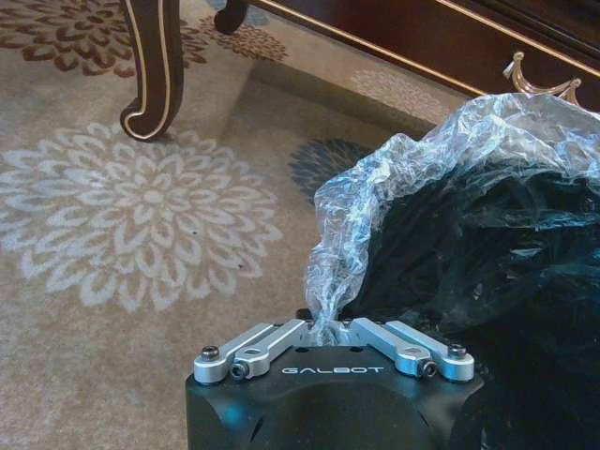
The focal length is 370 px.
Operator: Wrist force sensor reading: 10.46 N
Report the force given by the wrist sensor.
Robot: The wrist force sensor reads 10.46 N.
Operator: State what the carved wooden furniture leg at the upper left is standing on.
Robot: The carved wooden leg is standing on a patterned carpet.
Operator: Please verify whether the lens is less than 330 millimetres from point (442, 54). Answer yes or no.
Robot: no
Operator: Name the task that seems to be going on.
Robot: Handling a plastic bag liner
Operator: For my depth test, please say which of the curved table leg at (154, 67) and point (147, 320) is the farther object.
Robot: the curved table leg at (154, 67)
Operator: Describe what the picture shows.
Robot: A gripper marked GALBOT holds the edge of a clear plastic bag at a dark opening, above a beige carpet with flower patterns and near dark wooden furniture with gold trim.
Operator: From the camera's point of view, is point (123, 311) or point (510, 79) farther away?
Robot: point (510, 79)
